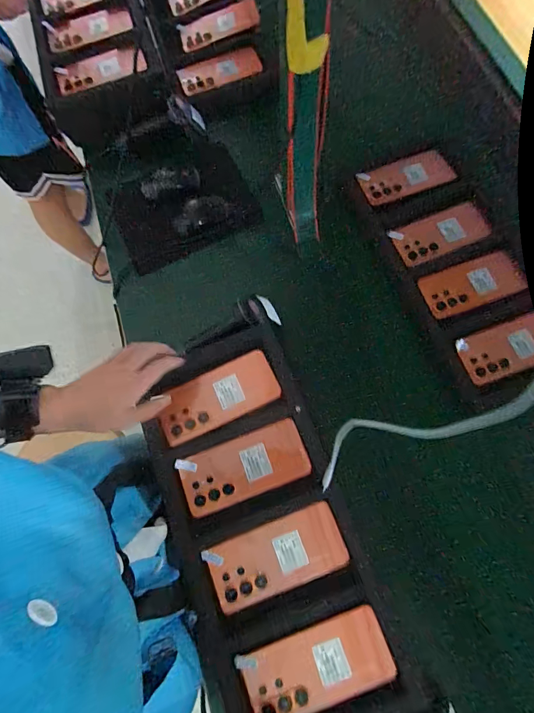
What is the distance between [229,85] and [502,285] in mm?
646

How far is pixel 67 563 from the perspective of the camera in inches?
10.56

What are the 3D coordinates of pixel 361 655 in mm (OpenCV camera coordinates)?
(110, 346, 428)

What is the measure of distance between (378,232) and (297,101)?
0.244 m

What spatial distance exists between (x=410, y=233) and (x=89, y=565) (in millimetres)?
643

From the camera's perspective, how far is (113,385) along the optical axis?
0.428 m

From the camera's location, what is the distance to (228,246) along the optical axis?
663 mm

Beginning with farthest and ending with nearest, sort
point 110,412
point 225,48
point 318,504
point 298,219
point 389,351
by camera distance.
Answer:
1. point 225,48
2. point 298,219
3. point 389,351
4. point 318,504
5. point 110,412

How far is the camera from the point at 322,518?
46.9 cm

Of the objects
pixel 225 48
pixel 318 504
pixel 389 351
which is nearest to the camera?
pixel 318 504

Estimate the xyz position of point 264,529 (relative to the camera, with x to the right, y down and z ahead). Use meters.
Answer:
(-0.003, 0.221, 0.473)

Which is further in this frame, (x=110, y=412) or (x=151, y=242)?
(x=151, y=242)

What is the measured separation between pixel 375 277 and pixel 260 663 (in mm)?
569

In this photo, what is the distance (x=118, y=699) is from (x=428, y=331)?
57.2 centimetres

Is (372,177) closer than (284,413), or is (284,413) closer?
(284,413)

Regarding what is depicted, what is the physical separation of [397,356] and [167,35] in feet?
2.641

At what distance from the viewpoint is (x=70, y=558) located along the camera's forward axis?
0.893ft

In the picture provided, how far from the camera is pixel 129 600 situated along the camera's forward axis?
322 millimetres

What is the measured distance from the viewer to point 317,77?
0.465m

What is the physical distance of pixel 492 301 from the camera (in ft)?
1.974

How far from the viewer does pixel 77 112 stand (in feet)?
2.287

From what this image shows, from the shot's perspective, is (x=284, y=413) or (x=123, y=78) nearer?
(x=284, y=413)

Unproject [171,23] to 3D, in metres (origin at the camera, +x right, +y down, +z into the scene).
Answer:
(-0.203, -0.708, 0.786)
